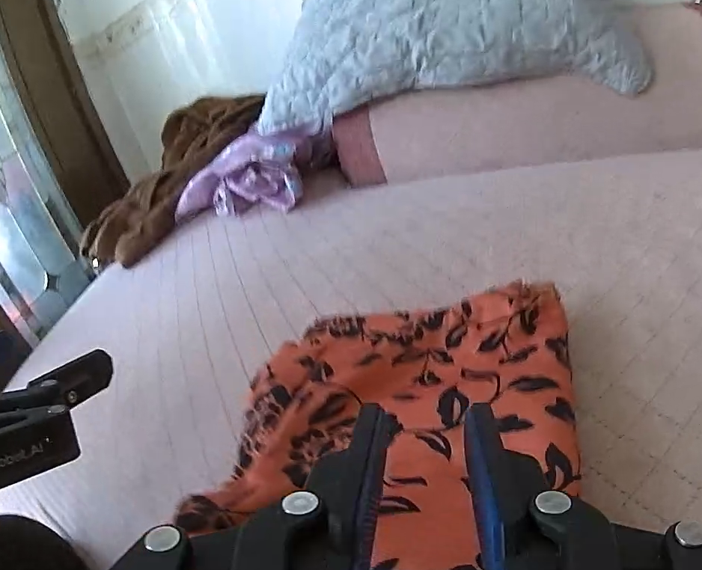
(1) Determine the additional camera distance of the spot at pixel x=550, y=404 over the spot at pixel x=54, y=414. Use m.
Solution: 0.121 m
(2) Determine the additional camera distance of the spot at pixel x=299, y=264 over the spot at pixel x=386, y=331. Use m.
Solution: 0.223 m
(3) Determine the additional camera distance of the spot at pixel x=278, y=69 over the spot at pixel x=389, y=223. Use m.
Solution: 0.134 m
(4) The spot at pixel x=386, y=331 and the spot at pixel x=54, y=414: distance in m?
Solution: 0.297 m
